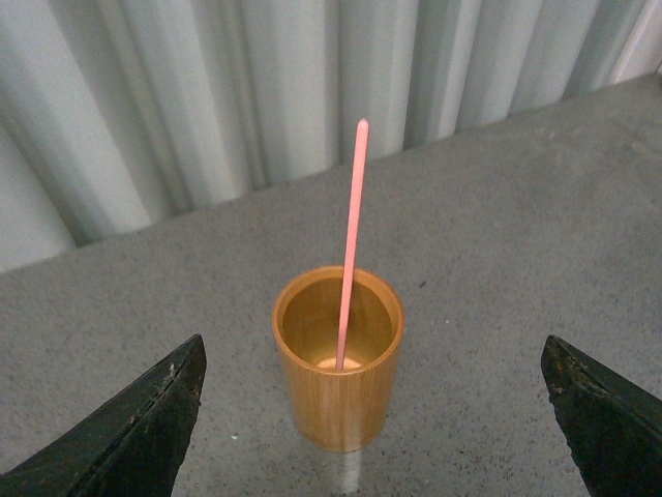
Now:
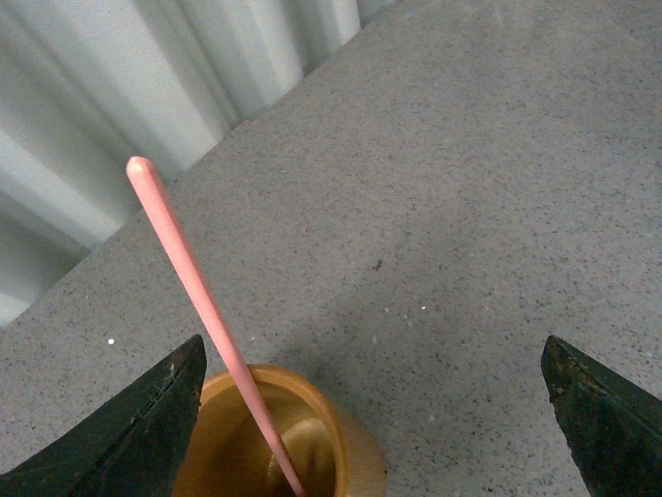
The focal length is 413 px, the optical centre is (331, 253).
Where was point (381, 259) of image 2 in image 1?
[425, 281]
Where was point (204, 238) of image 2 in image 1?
[297, 226]
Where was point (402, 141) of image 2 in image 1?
[464, 213]
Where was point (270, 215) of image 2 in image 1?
hidden
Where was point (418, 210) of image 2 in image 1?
[462, 260]
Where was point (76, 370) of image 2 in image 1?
[173, 277]
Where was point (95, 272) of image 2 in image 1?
[208, 220]
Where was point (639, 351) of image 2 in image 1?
hidden
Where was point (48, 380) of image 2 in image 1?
[150, 276]
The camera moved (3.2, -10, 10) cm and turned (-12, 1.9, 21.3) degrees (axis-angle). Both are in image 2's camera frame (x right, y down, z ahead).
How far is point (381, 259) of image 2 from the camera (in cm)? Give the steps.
Match in image 1: (425, 281)
Lens distortion: small
With the camera's turn undone = (425, 281) rotated by (12, -1.9, -21.3) degrees = (400, 162)
Shift in y = 162 - 259 = -97 px
Pixels from centre = 162 - 253 = -91 px
Depth = (focal length * move down - pixels from centre * move ahead) / shift = (413 * (-10) - (-91) * 10) / (-97) = (-4130 - (-910)) / (-97) = -3220 / (-97) = 33.2 cm
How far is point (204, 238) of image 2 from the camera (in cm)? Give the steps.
Match in image 1: (297, 226)
Lens distortion: small
With the camera's turn undone = (297, 226) rotated by (12, -1.9, -21.3) degrees = (258, 156)
Shift in y = 156 - 238 = -82 px
Pixels from centre = 156 - 253 = -97 px
Depth = (focal length * move down - pixels from centre * move ahead) / shift = (413 * (-10) - (-97) * 10) / (-82) = (-4130 - (-970)) / (-82) = -3160 / (-82) = 38.5 cm
